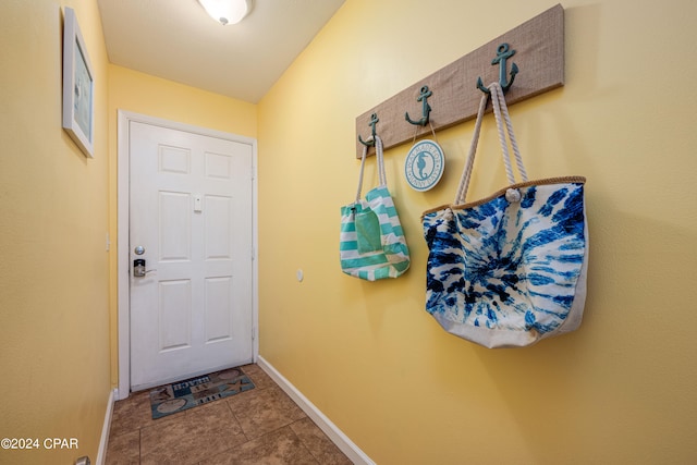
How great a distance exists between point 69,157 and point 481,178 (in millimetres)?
1383

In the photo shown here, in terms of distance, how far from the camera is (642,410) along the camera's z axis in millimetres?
639

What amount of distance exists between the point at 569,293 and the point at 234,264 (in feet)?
7.83

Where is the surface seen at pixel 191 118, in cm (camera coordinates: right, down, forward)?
(-128, -93, 233)

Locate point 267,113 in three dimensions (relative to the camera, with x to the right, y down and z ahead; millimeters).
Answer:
(-688, -1007, 2430)

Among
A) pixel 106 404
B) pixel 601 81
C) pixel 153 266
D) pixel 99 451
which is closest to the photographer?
pixel 601 81

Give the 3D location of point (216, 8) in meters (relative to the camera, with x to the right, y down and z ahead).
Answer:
(-0.69, -1.17, 1.49)

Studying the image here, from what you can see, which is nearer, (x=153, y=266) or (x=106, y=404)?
(x=106, y=404)

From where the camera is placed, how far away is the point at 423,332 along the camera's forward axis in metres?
1.12

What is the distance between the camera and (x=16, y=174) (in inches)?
22.6

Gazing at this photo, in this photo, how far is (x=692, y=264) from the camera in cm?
59

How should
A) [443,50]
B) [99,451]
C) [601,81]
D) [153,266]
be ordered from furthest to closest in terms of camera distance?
1. [153,266]
2. [99,451]
3. [443,50]
4. [601,81]

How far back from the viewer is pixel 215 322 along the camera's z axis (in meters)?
2.41

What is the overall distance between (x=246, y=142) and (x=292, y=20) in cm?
118

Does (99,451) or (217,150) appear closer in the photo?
(99,451)

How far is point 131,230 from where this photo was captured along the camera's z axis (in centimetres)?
210

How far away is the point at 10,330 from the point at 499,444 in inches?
48.9

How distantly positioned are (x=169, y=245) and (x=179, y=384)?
108 cm

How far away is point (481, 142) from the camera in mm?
937

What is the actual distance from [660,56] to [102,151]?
244cm

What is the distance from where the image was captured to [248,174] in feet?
8.45

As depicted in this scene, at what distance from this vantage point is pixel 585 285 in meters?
0.64

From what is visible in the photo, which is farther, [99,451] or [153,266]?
[153,266]
